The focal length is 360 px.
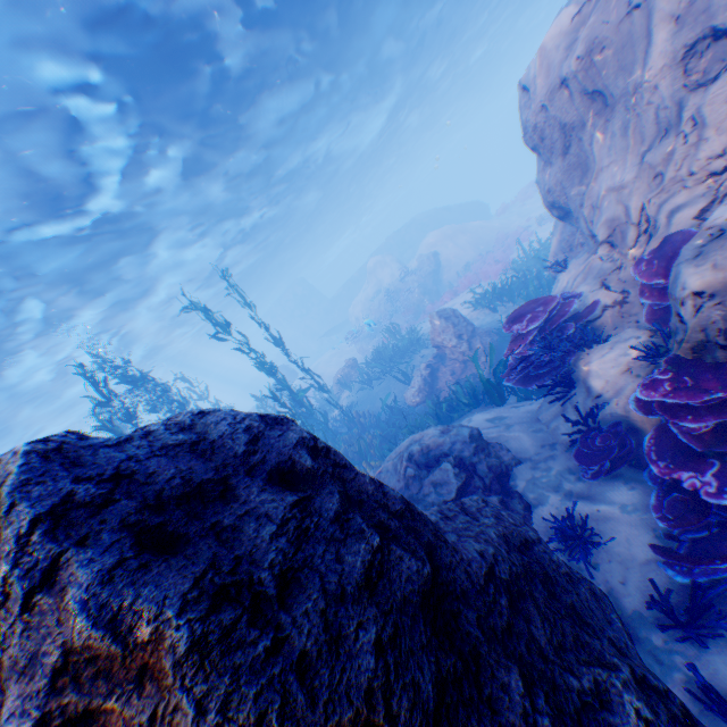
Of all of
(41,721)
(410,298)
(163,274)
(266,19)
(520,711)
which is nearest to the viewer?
(41,721)

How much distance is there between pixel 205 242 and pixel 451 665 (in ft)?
79.2

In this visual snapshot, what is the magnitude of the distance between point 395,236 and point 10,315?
3304 centimetres

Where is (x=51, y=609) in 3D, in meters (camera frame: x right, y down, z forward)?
(-1.08, 0.85, 1.26)

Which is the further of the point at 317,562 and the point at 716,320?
the point at 716,320

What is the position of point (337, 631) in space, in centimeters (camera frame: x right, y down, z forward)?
(-10, 106, 144)

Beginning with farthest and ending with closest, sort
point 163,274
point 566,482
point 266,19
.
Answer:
point 163,274 → point 266,19 → point 566,482

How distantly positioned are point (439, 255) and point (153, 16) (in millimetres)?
20941

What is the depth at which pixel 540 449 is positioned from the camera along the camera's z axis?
17.5ft

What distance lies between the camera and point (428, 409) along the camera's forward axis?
10.5 meters

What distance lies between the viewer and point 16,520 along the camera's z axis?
1384 millimetres

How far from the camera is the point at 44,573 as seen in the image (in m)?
1.30

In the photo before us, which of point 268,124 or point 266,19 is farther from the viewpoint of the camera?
point 268,124

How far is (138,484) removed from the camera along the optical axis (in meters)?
1.68

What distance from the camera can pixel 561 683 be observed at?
174 centimetres

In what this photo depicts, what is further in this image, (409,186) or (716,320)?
(409,186)

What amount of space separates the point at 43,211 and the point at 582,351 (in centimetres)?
1526

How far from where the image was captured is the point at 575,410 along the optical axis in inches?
194

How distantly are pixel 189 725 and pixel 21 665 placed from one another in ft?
2.09

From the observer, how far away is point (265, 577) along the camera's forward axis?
4.93 ft

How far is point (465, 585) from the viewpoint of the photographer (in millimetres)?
2006

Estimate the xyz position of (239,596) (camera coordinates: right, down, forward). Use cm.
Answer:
(-49, 91, 142)

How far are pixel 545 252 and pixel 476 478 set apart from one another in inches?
575
